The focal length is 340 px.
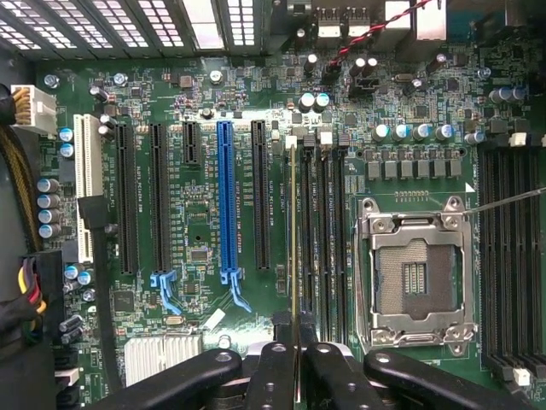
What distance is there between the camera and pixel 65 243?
8.03 inches

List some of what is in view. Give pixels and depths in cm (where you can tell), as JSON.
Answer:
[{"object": "ram", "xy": [294, 240]}, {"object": "open CPU socket", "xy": [415, 277], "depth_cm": 21.1}]

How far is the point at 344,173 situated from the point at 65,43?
0.581ft

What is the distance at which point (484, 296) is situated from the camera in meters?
0.214

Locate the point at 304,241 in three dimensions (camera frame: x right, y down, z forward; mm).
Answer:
(20, 20, 208)

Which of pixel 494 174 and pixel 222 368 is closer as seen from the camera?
pixel 222 368

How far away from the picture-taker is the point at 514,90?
207mm

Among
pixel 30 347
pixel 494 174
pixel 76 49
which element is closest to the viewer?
pixel 30 347

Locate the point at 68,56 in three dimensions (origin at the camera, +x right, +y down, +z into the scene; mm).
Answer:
(-123, -92, 201)

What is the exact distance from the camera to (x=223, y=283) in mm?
196

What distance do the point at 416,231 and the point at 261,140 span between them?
11.1cm

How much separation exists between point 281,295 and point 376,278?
2.37 inches

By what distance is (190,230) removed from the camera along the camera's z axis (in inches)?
8.21

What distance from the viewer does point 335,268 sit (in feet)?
0.687

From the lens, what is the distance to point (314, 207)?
209mm

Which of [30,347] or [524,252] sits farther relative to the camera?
[524,252]

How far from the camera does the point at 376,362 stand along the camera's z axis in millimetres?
97

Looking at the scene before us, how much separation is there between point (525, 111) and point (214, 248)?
8.60 inches
